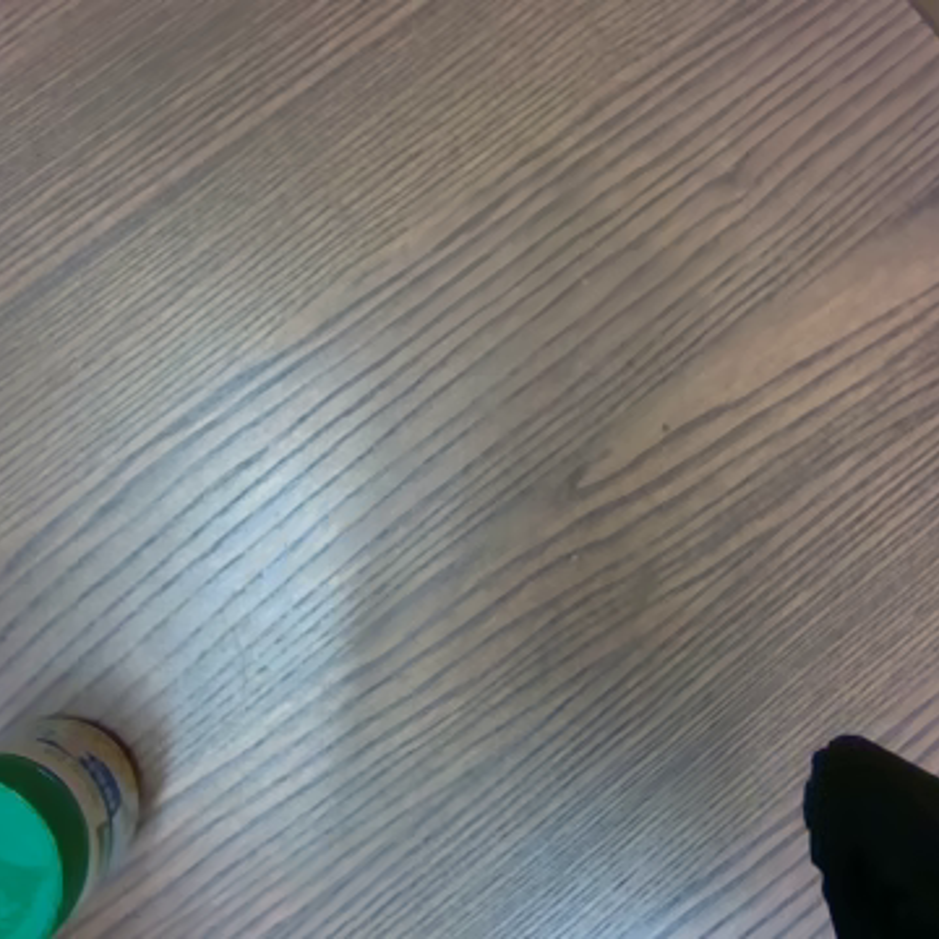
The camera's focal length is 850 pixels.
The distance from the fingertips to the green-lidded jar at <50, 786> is 227 millimeters.
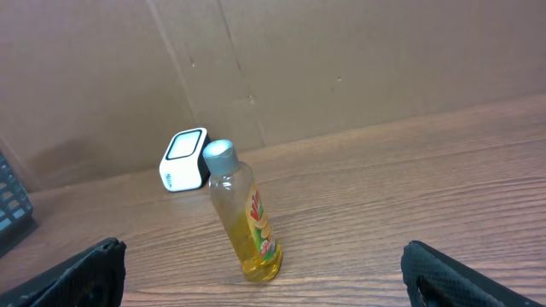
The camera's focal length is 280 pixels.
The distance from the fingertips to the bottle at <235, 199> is 183 millimeters.
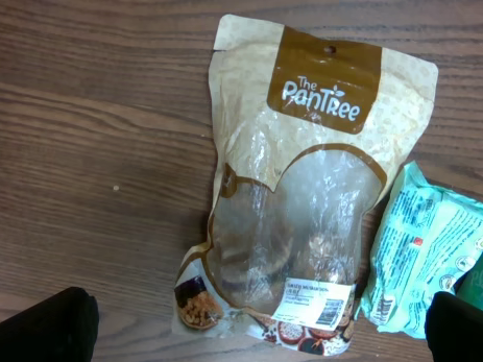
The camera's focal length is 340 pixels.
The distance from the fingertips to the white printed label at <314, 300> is 146 millimeters.
